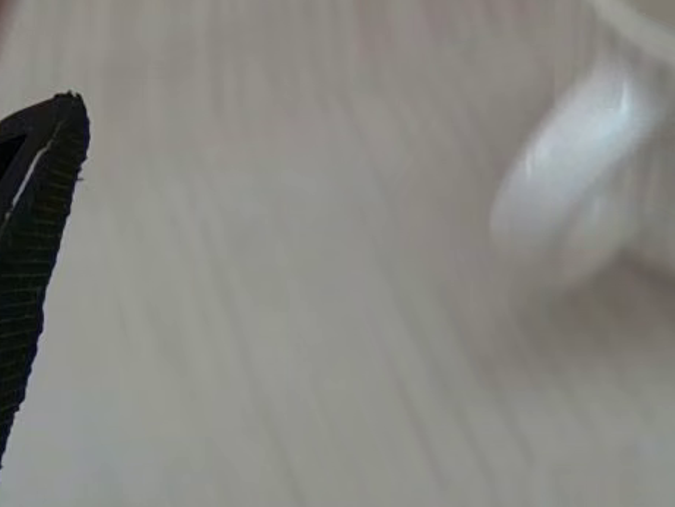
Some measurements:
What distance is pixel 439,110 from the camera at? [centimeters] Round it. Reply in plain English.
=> I'd say 28cm.
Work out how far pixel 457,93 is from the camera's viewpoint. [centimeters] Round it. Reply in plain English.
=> Roughly 29cm.
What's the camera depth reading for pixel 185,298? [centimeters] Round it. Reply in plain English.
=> The depth is 27cm.
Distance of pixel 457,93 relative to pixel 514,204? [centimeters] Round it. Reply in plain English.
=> ~10cm
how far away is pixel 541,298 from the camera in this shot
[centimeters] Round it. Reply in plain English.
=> I'd say 25cm.
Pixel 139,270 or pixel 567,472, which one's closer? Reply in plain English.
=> It's pixel 567,472.
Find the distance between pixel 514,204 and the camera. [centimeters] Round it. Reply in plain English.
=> Pixel 514,204 sits about 20cm away.
